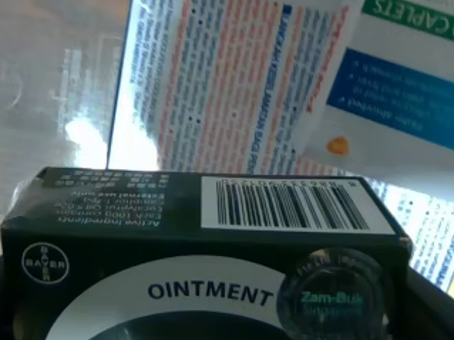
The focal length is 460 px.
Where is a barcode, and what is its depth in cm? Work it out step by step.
Pixel: (288, 205)
Endpoints: (202, 204), (376, 206)
Size in the image = sqrt((376 - 202)^2 + (206 - 204)^2) = 174 px
Real size ≈ 3.0 cm
Depth = focal length * real size / size in the image = 460 * 3.0 / 174 = 7.9 cm
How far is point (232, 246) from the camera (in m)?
0.07
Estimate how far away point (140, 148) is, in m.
0.14
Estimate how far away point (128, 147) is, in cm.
13.8
